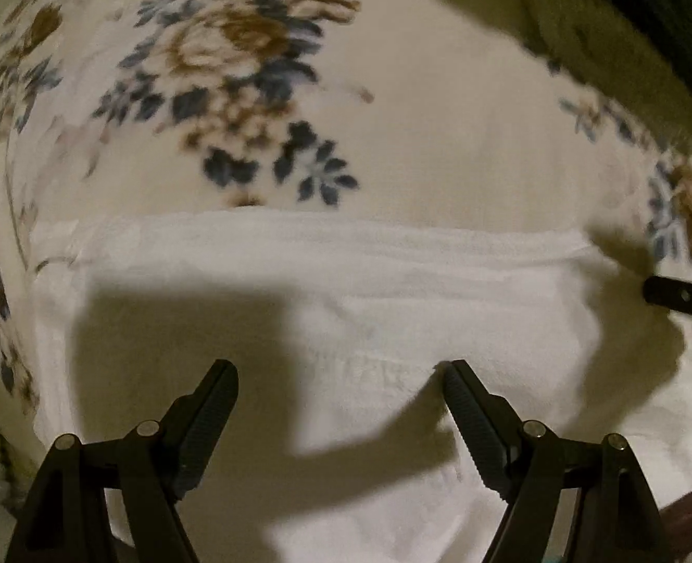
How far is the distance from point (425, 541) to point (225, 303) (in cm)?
15.3

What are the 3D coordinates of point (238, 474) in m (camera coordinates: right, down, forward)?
(-0.048, 0.087, 0.119)

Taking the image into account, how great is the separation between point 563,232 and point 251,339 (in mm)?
163

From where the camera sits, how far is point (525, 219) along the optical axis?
13.9 centimetres

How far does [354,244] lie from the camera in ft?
0.438

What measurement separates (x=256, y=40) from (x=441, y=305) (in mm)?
180

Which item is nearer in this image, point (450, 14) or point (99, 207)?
point (99, 207)

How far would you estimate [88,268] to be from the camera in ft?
0.411

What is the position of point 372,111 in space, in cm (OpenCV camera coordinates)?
(1.3, -8.3, 14.1)

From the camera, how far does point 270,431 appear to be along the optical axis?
0.123m

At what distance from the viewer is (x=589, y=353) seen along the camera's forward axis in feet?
0.440

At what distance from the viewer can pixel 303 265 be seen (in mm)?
132

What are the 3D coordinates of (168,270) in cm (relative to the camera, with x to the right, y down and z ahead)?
(-7.9, -0.5, 12.8)

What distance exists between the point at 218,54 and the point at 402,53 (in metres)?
0.108

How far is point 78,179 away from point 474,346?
0.230 meters

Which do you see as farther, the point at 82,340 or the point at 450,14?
the point at 450,14

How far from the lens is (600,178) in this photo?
145mm

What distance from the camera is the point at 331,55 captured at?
0.145 metres

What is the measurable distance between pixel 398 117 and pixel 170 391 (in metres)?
0.168

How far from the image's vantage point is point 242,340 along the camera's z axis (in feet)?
0.415
